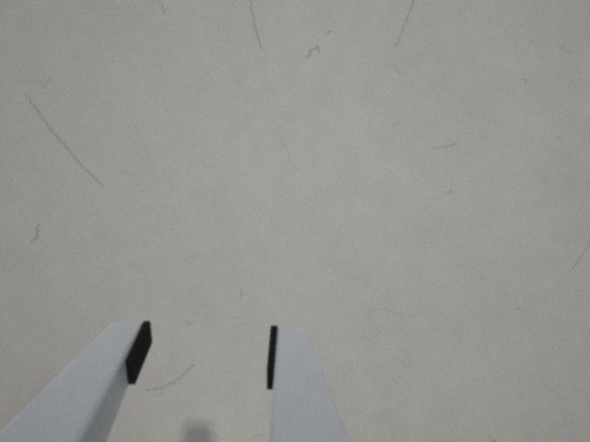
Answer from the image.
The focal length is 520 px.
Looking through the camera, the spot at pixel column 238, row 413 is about 18 cm away.
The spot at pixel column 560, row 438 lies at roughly 22 cm from the camera.
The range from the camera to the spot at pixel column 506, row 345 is 21 cm.
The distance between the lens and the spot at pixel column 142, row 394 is 18 cm.
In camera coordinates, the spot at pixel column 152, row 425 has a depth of 18 cm.
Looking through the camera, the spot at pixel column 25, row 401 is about 17 cm away.
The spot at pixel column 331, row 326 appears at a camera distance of 19 cm.
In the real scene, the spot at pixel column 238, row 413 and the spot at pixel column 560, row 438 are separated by 14 cm, point to point.
